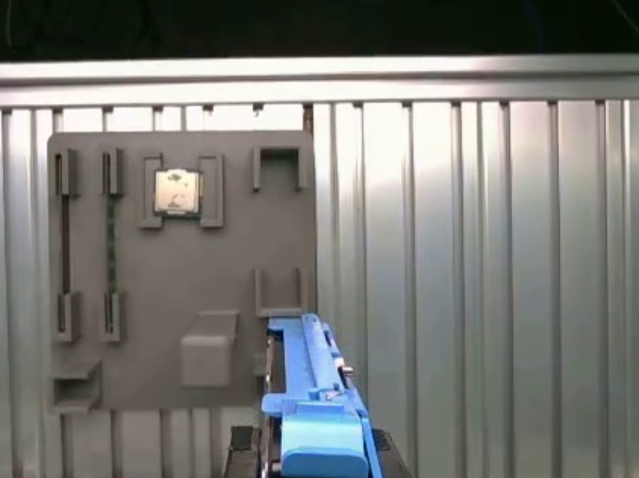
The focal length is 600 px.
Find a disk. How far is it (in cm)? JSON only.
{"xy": [306, 374], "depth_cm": 18.1}
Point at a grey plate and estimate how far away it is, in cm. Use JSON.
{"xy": [179, 268], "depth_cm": 46.7}
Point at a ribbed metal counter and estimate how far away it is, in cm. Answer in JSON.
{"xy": [550, 307], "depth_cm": 48.4}
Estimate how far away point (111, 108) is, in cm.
47.6
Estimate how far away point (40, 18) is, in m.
1.292
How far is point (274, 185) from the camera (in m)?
0.470
